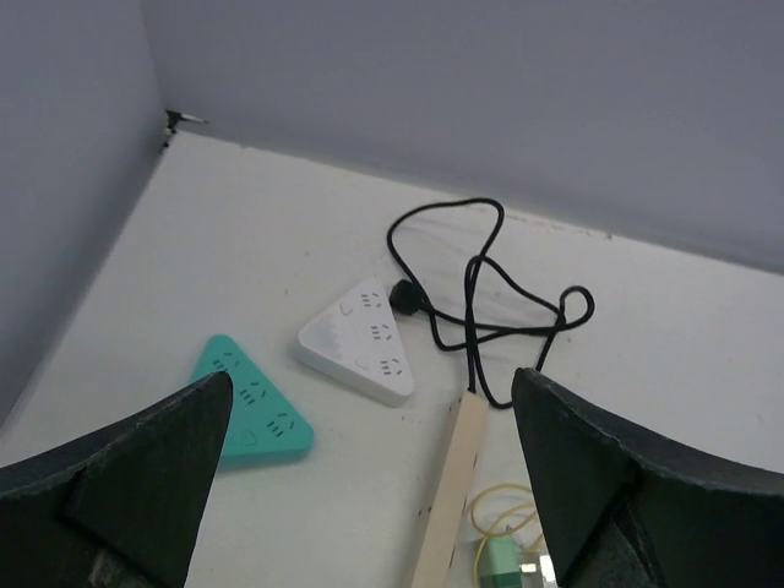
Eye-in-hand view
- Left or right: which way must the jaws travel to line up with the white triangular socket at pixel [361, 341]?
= left
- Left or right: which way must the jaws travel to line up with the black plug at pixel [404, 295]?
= right
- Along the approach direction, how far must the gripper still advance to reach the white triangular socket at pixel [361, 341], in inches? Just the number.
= 8.8
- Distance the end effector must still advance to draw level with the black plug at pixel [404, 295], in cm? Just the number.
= 29.3
